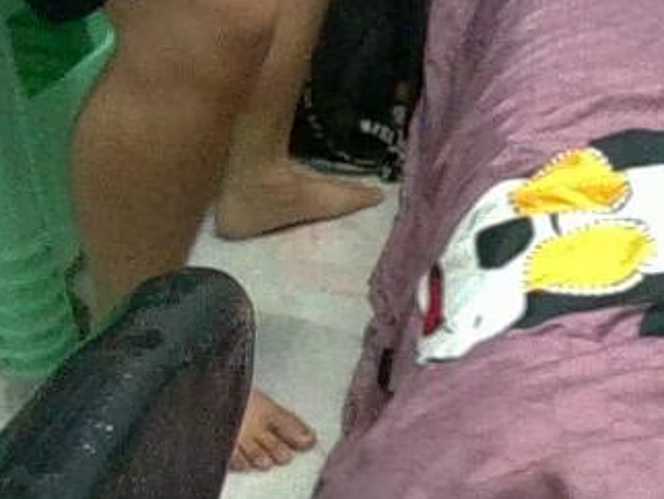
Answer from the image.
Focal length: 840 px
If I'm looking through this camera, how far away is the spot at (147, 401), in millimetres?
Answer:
Approx. 72 mm
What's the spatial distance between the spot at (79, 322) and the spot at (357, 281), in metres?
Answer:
Approx. 0.319 m
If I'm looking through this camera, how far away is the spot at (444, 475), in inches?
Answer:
Approx. 11.6 in
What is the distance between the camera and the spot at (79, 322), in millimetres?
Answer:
Approx. 925 mm
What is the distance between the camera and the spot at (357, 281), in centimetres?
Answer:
Approx. 104.6 cm
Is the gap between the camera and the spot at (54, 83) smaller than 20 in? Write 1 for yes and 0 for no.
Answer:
0
